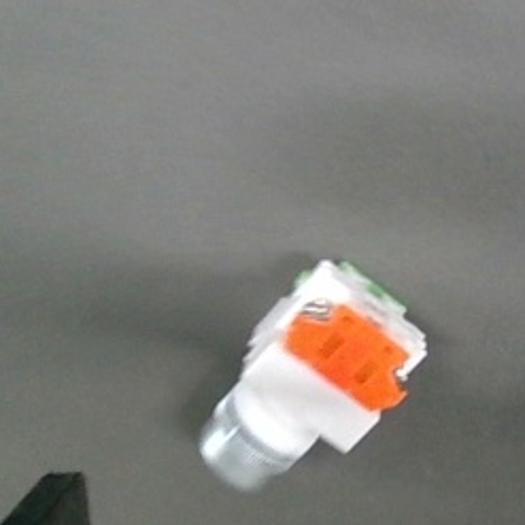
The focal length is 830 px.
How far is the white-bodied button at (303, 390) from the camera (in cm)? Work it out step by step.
Physical size ≈ 7.0 cm
Edges: (223, 480), (389, 295)
Size in pixels = √((389 - 223)² + (480 - 295)²) = 249 px
Depth = focal length × physical size / size in pixels = 830 × 7.0 / 249 = 23.3 cm
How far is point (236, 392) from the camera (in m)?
0.225
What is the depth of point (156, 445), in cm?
25.9
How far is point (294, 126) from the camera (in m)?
0.226
